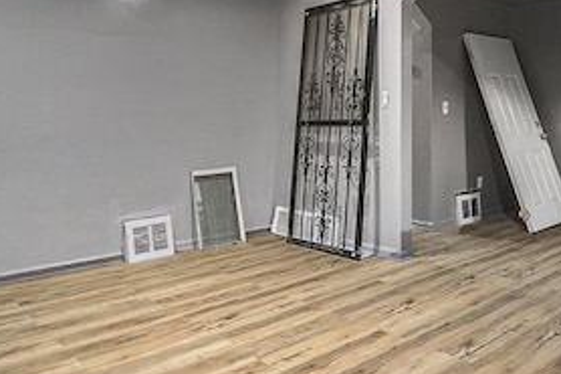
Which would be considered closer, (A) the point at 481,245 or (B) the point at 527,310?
(B) the point at 527,310

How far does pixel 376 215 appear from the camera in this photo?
4.50 metres

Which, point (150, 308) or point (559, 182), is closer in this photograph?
point (150, 308)

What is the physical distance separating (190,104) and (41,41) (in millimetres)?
1274

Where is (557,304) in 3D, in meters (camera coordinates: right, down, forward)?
(1.66, 0.68, 3.31)

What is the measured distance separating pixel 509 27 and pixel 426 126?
1984 millimetres

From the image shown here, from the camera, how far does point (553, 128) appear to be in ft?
19.5

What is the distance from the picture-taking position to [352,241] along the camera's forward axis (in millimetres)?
4520

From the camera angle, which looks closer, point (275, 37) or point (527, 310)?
point (527, 310)

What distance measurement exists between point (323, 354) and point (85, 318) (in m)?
1.43

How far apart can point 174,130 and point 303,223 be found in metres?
1.38

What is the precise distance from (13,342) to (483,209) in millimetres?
4619

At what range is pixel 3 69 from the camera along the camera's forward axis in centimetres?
387

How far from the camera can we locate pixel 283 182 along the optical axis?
5312 millimetres

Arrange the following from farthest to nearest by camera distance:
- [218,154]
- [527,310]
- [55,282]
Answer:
[218,154], [55,282], [527,310]

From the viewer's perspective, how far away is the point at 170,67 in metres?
4.61

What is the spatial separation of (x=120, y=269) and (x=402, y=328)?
2232 mm

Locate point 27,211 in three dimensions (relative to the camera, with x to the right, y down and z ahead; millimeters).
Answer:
(-1765, 144, 4049)

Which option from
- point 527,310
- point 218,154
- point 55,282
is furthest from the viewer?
point 218,154

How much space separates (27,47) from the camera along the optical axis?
394 centimetres

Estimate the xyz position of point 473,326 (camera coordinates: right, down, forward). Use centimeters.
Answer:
(104, 73, 301)

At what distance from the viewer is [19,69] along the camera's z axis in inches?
155

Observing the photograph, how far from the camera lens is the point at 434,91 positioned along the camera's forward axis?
17.4 ft
